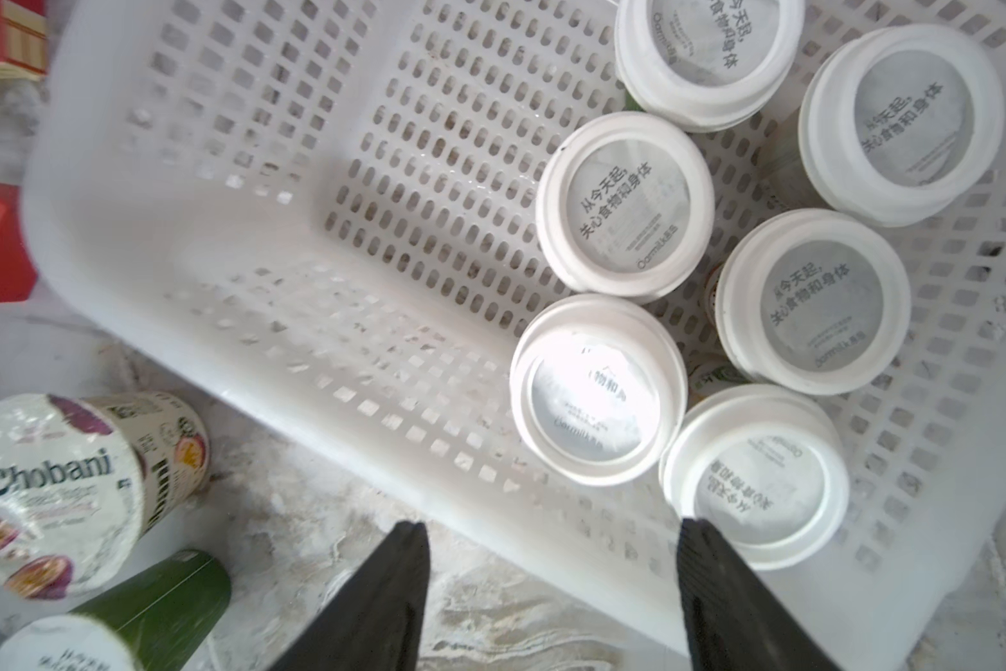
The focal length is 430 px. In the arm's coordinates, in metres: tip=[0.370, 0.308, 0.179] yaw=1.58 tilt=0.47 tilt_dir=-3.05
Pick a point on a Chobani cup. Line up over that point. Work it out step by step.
Chobani cup: at (69, 476)
Where the gripper would land: (564, 432)
Gap right in the picture ~ -0.240 m
Gap up in the picture ~ -0.033 m
Picture right, in the arm's axes = (cos(yaw), sin(yaw)) = (cos(1.58), sin(1.58)) = (-0.009, 1.000)
Picture up, in the arm's axes = (-sin(yaw), cos(yaw)) = (-1.000, -0.009)
Move = gap right * picture right + gap up * picture up = -0.240 * (-0.009, 1.000) + (-0.033) * (-1.000, -0.009) = (0.035, -0.240) m
Goal = tip + move = (0.370, 0.308) + (0.035, -0.240) = (0.405, 0.068) m
Distance to move = sqrt(0.035**2 + (-0.240)**2) = 0.243 m
Already lined up (within 0.02 m)? 0.243 >= 0.02, so no
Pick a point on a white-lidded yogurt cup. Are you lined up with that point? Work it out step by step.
White-lidded yogurt cup: at (596, 379)
Where the gripper would land: (564, 432)
Gap right in the picture ~ 0.012 m
Gap up in the picture ~ 0.021 m
Picture right, in the arm's axes = (cos(yaw), sin(yaw)) = (cos(1.58), sin(1.58)) = (-0.009, 1.000)
Picture up, in the arm's axes = (-sin(yaw), cos(yaw)) = (-1.000, -0.009)
Move = gap right * picture right + gap up * picture up = 0.012 * (-0.009, 1.000) + 0.021 * (-1.000, -0.009) = (-0.021, 0.012) m
Goal = tip + move = (0.370, 0.308) + (-0.021, 0.012) = (0.349, 0.320) m
Distance to move = sqrt((-0.021)**2 + 0.012**2) = 0.024 m
Lined up (within 0.02 m)? 0.024 >= 0.02, so no
